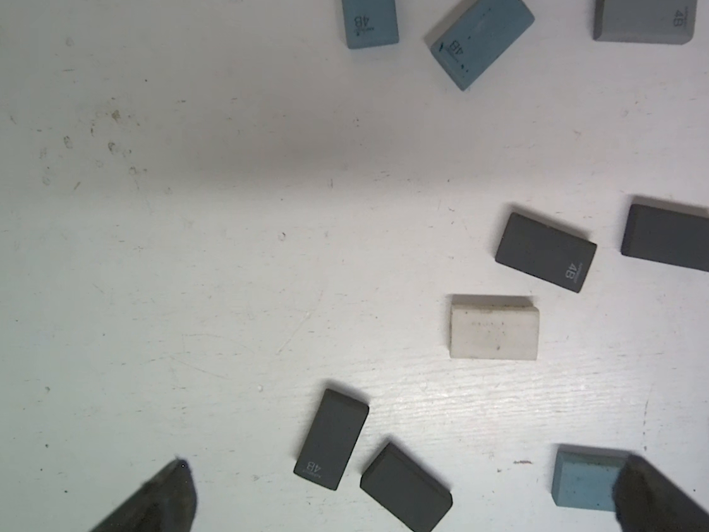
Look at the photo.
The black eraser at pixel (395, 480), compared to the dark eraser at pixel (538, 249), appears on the left side in the image.
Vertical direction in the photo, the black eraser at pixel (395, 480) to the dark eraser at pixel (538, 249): up.
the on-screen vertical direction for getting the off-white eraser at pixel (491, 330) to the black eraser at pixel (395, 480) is down
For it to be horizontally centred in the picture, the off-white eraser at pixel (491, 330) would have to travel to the left.
